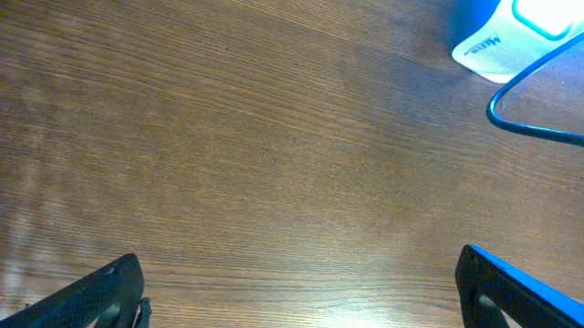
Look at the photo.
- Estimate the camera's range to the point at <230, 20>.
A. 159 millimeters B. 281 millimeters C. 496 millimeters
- B. 281 millimeters
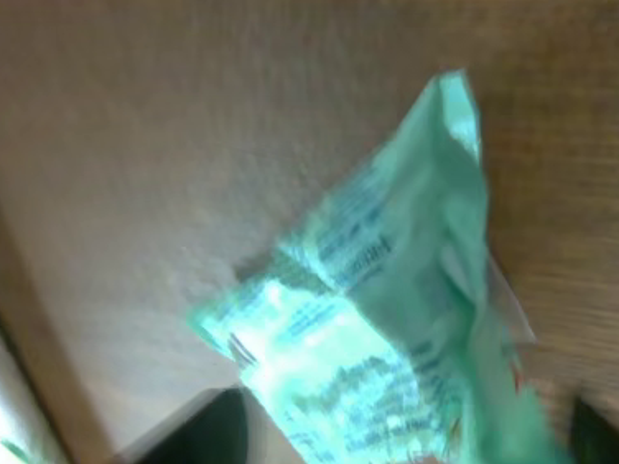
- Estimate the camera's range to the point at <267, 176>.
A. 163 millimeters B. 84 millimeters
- A. 163 millimeters
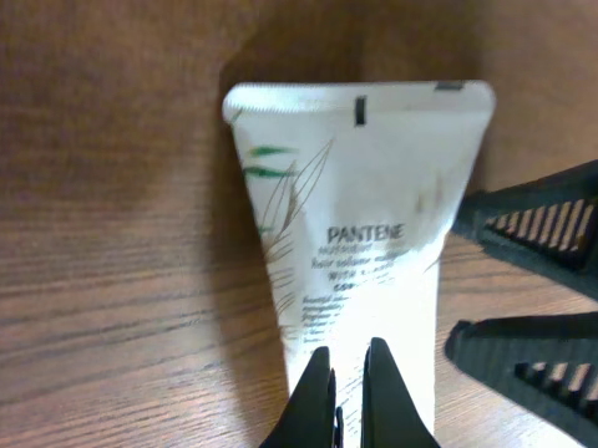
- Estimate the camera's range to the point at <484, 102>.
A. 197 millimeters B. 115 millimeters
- B. 115 millimeters
